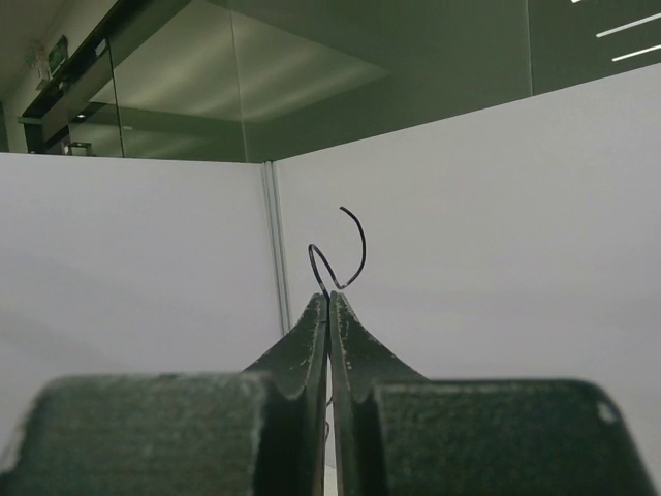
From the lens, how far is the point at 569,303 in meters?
0.718

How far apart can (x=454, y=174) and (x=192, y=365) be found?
2.538 feet

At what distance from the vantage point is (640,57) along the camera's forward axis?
0.641 metres

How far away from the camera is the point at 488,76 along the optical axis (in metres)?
0.846

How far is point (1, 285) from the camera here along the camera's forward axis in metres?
0.740

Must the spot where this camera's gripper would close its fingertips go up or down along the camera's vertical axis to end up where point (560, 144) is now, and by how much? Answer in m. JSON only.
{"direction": "up", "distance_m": 0.205}

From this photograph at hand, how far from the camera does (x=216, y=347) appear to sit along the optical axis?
3.473ft

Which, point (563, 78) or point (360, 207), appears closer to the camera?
point (563, 78)

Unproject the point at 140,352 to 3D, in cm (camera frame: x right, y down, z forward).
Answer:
(-43.9, 22.8, 92.1)

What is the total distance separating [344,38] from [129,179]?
0.723 metres

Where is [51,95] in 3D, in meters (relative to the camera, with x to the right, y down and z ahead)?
(-1.828, -1.029, 2.599)

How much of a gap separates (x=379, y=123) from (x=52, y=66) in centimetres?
235.1

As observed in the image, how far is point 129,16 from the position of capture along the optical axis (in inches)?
76.64

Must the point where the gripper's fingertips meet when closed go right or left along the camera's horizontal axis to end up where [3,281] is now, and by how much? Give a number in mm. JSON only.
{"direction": "left", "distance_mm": 609}

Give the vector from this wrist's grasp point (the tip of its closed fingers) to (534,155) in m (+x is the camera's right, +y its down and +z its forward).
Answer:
(0.363, -0.193, 0.565)

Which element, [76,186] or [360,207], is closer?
[76,186]

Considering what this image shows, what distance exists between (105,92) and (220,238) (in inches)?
68.74

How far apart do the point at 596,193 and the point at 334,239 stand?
571 millimetres

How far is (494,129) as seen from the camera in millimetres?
751

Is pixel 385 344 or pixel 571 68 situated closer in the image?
pixel 571 68

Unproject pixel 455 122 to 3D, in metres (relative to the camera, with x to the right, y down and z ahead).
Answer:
(0.246, -0.259, 0.793)

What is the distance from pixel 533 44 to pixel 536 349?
0.583 meters

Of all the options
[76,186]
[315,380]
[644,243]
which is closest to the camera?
[315,380]

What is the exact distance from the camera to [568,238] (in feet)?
2.304

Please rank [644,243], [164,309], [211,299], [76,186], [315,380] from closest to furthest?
[315,380], [644,243], [76,186], [164,309], [211,299]

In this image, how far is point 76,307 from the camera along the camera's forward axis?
824 mm

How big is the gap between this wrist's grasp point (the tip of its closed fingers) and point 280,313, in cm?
105.5
